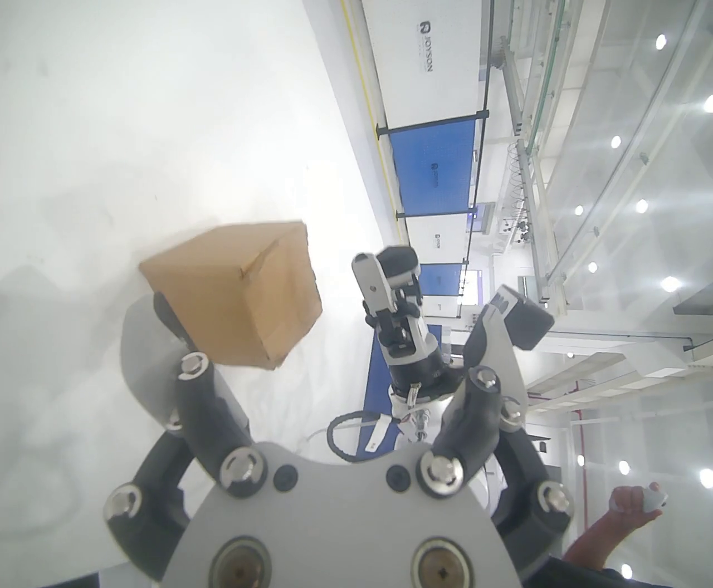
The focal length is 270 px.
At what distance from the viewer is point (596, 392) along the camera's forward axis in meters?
5.544

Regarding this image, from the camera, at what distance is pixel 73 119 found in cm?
12.7

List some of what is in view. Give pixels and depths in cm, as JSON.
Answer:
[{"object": "carton", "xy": [240, 290], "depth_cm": 14.2}]

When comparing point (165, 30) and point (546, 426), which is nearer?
point (165, 30)

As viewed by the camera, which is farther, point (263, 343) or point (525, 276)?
point (525, 276)

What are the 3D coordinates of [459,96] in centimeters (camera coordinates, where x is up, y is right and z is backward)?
(198.6, 113.7, -257.8)

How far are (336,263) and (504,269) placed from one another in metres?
7.338

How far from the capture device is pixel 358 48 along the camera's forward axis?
7.935 feet

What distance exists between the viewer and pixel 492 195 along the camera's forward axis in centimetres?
590.2

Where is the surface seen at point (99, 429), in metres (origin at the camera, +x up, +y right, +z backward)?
(-0.079, -0.144, -0.146)

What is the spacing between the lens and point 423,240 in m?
4.807

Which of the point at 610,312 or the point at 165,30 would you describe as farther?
the point at 610,312

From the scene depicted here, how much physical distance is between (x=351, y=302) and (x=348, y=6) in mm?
2934

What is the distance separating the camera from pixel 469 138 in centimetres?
294.9

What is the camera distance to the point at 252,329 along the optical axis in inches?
6.06

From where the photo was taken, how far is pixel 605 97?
3960 millimetres

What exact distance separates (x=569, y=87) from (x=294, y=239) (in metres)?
6.972

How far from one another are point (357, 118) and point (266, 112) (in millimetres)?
2671
